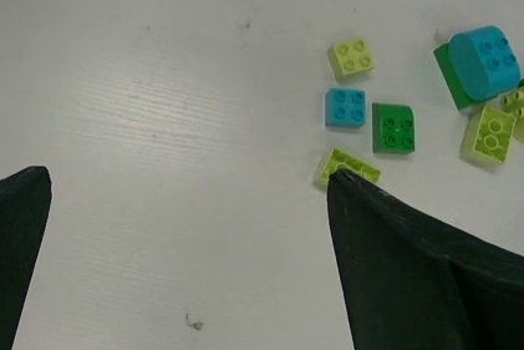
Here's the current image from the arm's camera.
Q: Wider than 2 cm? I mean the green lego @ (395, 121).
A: yes
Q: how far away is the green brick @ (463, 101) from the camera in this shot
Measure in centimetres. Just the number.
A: 44.9
